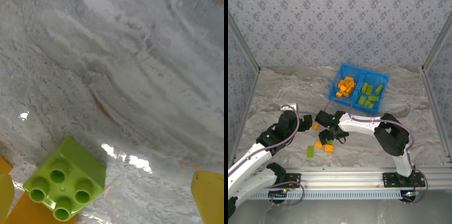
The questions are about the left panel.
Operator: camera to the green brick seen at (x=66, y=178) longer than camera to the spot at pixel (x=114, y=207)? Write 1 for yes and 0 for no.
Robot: 0
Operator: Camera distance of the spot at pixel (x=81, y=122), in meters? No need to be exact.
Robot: Around 0.10 meters.
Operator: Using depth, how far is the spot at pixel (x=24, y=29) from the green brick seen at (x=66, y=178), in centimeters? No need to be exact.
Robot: 8 centimeters or so.
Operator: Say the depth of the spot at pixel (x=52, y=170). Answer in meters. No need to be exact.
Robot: Roughly 0.09 meters from the viewpoint.
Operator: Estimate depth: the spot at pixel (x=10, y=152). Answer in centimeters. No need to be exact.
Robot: That's 11 centimeters.
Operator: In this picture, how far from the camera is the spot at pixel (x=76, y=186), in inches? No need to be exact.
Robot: I'd say 4 inches.
